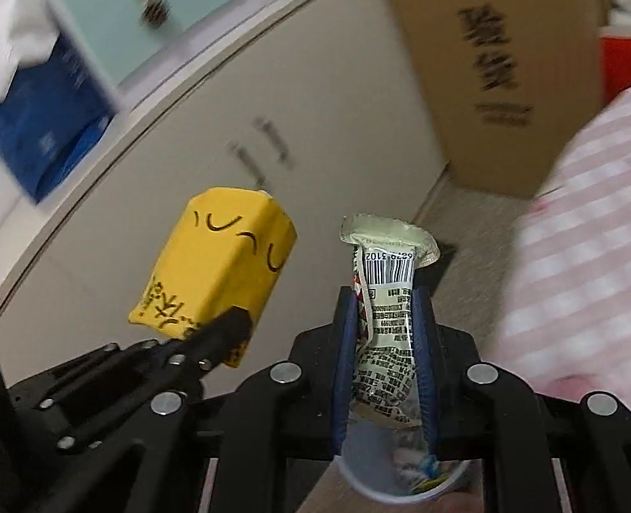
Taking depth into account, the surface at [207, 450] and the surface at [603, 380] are 15.6 centimeters apart.
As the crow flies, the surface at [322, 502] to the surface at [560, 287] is 87.3 centimeters.
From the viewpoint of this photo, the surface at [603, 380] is 13.1 centimeters away.
